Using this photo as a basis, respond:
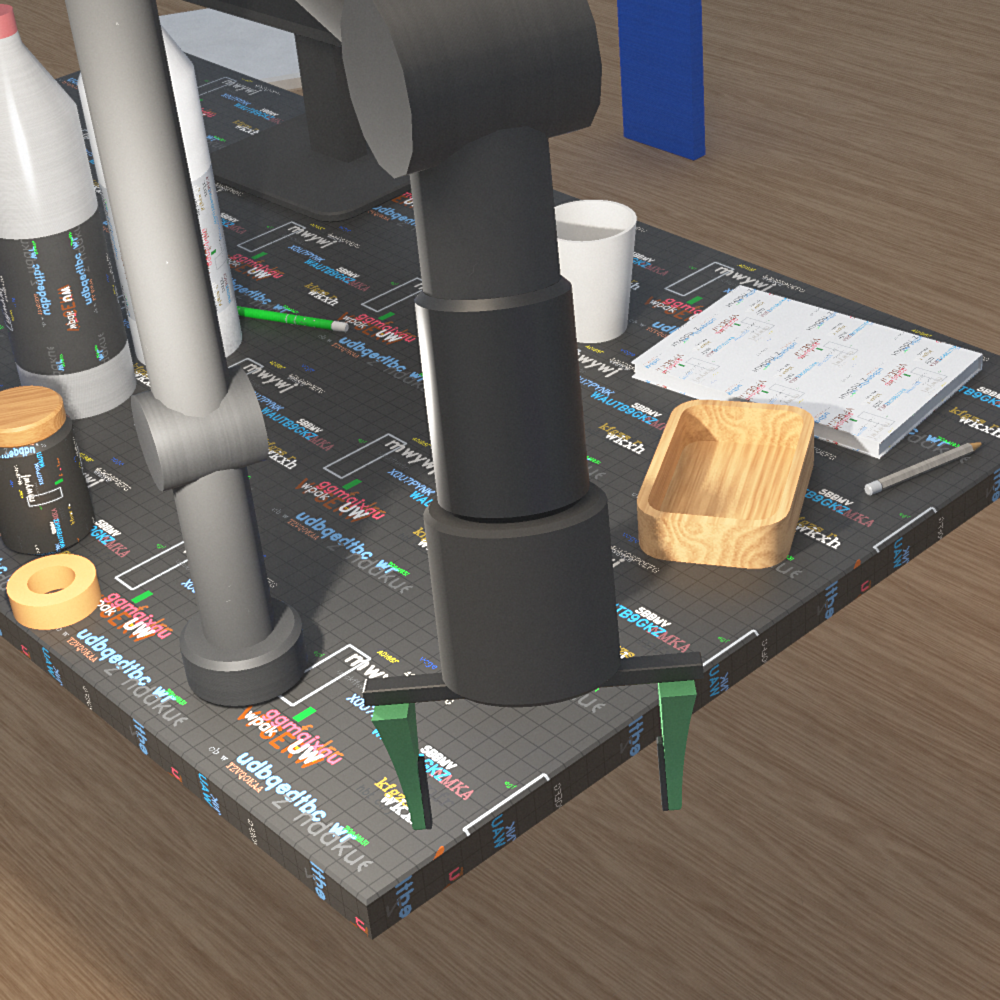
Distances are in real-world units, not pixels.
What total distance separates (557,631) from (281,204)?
1.215m

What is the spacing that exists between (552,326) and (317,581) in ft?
2.266

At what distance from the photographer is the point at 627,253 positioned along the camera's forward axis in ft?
4.814

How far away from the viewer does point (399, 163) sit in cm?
57.8

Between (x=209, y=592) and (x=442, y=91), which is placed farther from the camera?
(x=209, y=592)

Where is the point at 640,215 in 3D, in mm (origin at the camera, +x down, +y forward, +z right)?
(-553, 3681, 273)

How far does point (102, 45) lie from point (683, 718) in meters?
0.502

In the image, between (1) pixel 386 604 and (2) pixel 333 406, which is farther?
(2) pixel 333 406

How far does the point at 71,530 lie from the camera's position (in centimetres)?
130.9

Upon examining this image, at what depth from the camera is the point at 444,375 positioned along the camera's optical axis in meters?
0.600

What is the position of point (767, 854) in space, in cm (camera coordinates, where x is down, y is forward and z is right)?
(41.5, 221.5, 31.3)

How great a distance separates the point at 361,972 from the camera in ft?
6.938

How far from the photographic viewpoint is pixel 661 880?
2194mm

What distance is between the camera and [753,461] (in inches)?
52.57

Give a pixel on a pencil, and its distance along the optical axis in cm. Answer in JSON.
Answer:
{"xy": [921, 468], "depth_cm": 130.5}

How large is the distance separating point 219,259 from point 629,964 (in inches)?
38.98

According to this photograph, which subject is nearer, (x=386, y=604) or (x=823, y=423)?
(x=386, y=604)

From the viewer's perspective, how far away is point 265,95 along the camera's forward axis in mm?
2014
